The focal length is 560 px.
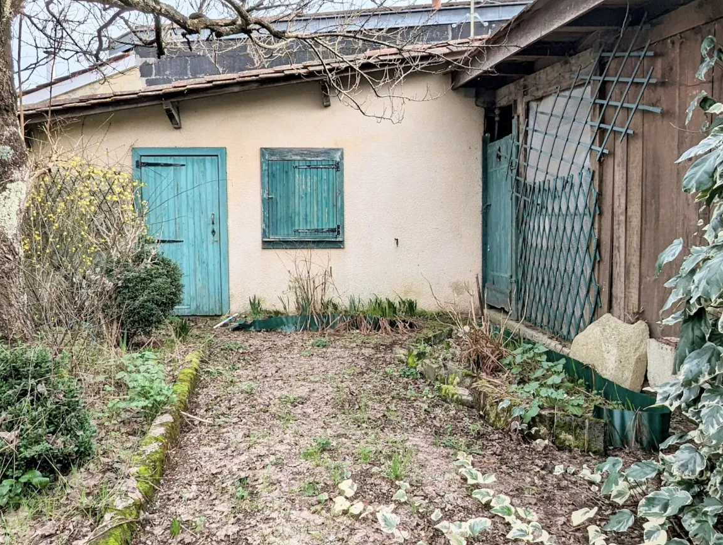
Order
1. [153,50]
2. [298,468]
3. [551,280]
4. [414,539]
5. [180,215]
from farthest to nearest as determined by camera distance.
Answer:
1. [153,50]
2. [180,215]
3. [551,280]
4. [298,468]
5. [414,539]

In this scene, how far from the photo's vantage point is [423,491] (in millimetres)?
2610

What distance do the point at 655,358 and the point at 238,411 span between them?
254cm

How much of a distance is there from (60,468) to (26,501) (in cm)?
20

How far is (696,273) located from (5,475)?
2.79m

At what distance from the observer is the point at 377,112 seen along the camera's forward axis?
6.10 m

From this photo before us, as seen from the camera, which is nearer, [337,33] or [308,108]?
[337,33]

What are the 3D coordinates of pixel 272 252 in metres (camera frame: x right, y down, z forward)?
(-1.00, -0.24, 6.20)

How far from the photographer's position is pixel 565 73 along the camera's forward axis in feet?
14.3

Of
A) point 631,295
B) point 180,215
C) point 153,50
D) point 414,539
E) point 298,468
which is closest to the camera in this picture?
point 414,539

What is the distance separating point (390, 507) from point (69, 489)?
1.39m

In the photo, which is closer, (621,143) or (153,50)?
(621,143)

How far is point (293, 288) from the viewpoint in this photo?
6.15 meters

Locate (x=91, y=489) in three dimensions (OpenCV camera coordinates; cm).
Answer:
(-118, 94, 243)

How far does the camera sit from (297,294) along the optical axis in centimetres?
605

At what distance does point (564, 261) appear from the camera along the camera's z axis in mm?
4419

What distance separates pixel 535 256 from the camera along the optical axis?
4.92m

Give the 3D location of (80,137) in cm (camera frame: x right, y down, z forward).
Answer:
(-301, -144, 576)

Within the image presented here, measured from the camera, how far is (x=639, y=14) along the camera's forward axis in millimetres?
3455

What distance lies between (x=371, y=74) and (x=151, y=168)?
8.41 ft

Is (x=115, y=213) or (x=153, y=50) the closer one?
(x=115, y=213)

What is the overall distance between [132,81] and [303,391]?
17.9ft

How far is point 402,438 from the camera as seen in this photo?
3.20m
